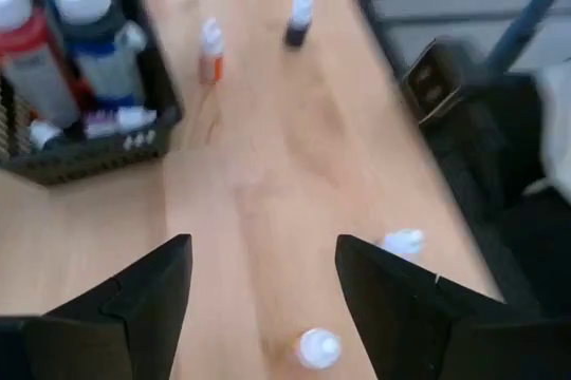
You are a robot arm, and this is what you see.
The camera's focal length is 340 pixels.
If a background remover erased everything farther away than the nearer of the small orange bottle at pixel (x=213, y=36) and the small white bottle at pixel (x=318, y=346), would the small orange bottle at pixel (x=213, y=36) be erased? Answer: yes
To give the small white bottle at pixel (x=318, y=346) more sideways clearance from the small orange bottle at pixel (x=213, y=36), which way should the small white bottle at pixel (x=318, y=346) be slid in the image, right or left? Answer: right
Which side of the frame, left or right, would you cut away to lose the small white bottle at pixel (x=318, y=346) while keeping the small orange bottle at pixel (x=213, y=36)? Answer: right
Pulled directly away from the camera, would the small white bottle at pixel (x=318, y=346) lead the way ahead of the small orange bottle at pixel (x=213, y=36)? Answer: no
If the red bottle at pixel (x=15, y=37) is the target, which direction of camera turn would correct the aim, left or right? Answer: left
